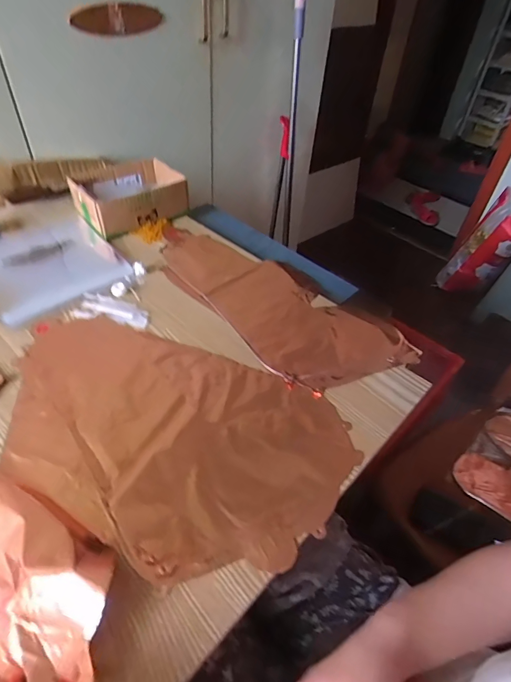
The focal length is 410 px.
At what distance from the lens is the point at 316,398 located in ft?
1.716

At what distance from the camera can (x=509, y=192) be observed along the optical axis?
2172 millimetres

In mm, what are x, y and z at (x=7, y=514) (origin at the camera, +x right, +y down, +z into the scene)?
(-234, 163, 385)

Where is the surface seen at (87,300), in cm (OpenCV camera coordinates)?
(-25.5, -6.1, 62.1)

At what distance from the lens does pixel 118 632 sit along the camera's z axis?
339 millimetres

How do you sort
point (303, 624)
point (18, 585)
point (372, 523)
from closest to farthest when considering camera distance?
point (18, 585) < point (303, 624) < point (372, 523)

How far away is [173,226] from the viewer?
0.790 metres

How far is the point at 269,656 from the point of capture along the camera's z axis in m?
0.477

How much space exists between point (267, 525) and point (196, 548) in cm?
7.1

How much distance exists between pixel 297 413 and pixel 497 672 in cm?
29.3

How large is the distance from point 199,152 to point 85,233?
57.2cm

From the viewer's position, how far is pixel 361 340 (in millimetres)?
609

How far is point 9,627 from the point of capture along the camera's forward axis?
1.048 ft

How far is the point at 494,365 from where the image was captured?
1785mm

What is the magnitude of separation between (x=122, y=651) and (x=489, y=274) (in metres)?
2.348

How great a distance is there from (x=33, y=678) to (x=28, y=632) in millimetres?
31

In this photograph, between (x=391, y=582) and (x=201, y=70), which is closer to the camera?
(x=391, y=582)

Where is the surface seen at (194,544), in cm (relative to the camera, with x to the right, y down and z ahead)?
(-5.8, 19.2, 38.7)

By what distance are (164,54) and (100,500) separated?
99.2cm

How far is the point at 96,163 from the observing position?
873 millimetres

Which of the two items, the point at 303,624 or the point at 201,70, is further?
the point at 201,70

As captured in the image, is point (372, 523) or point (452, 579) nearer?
point (452, 579)

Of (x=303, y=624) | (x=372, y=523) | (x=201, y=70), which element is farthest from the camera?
(x=201, y=70)
